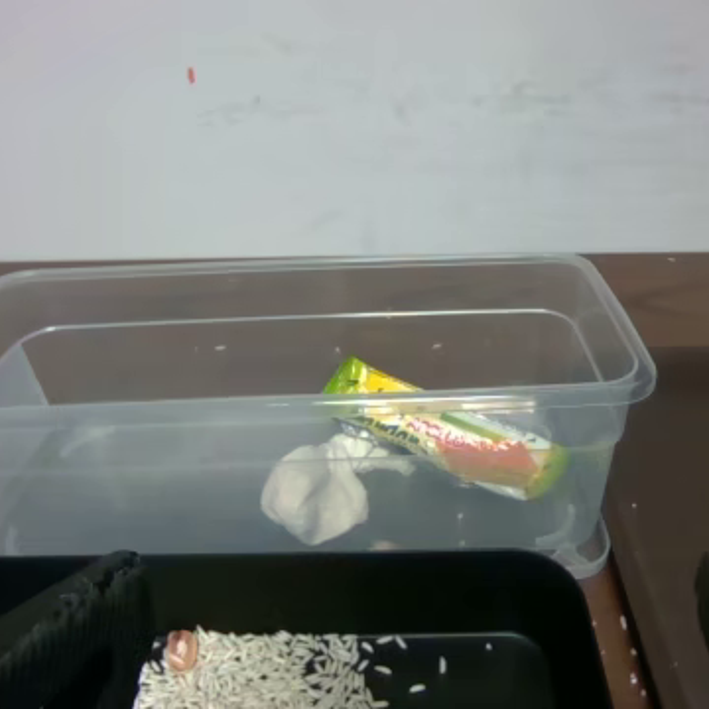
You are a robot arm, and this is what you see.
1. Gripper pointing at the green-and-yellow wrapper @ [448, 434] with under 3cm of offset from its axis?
No.
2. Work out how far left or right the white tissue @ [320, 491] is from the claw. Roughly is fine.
Left by 4cm.
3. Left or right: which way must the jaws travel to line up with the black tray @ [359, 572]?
Left.
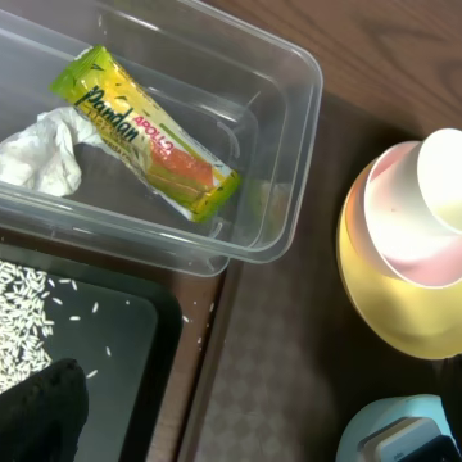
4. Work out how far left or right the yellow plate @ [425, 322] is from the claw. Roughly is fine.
Right by 15cm.
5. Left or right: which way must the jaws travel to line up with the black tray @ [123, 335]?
Left.
